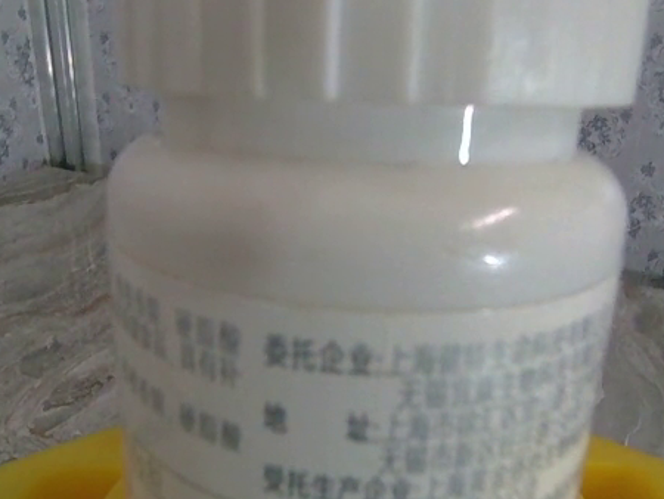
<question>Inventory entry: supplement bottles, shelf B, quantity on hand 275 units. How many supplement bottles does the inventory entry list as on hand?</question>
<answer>275 units</answer>
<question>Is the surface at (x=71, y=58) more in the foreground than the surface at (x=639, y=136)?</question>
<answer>Nope.</answer>
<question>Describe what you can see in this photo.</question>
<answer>A white plastic bottle with a ridged cap fills most of the view, and its label carries blurry Chinese text. Something yellow shows at the bottom on both sides of it. Behind it are a marbled surface and a pale wall covering with a dark floral pattern.</answer>
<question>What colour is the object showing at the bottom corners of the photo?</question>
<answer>Yellow</answer>
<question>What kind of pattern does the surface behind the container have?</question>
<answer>A grey-brown marbled pattern</answer>
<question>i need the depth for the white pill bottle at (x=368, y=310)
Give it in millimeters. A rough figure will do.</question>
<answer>Around 46 mm.</answer>
